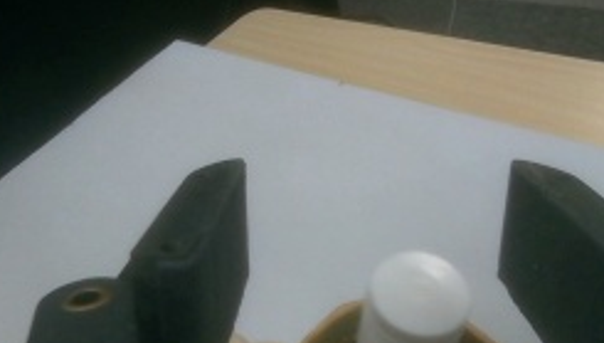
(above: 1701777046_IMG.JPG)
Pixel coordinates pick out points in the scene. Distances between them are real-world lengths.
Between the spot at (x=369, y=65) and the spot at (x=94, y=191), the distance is 22 centimetres.
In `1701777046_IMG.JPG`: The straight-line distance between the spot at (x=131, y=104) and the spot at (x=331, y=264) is 25 centimetres.
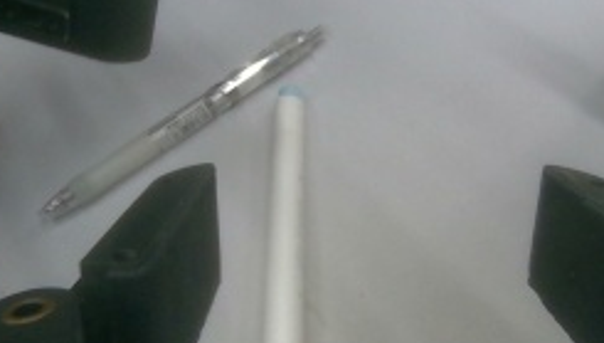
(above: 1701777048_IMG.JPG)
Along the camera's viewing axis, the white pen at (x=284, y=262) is 18 centimetres out.
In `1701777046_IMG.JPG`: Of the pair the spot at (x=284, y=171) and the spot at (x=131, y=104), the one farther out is the spot at (x=131, y=104).
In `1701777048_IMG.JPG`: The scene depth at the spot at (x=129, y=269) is 7 centimetres.
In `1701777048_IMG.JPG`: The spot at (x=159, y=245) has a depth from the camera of 7 centimetres.
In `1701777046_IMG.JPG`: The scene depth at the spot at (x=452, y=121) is 32 centimetres.
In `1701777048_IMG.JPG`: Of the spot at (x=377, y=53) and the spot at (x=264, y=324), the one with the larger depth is the spot at (x=377, y=53).
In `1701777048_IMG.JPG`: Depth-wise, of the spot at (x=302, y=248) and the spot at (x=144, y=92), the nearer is the spot at (x=302, y=248).
